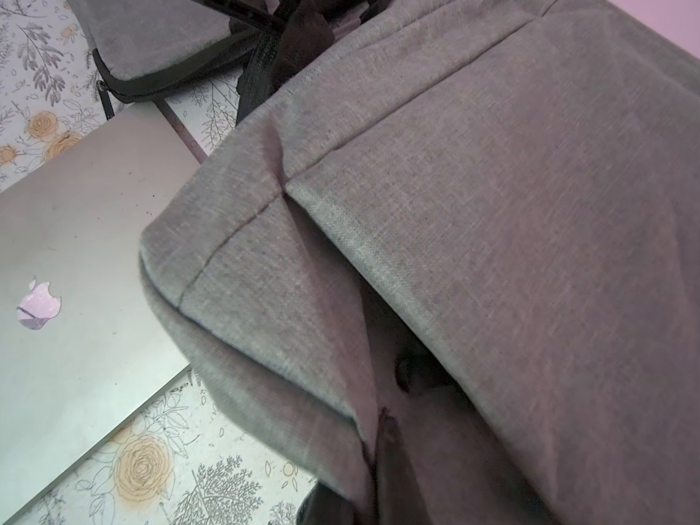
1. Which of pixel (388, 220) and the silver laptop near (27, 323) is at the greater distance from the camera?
The silver laptop near (27, 323) is deeper.
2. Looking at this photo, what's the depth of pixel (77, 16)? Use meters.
That's 0.337 m.
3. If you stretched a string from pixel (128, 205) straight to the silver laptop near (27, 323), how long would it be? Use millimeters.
Roughly 106 mm in a straight line.
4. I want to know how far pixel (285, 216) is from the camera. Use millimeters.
About 101 mm from the camera.
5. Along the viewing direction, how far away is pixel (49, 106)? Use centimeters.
Looks like 32.4 cm.
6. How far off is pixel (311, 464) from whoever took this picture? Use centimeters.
7.3 cm or so.
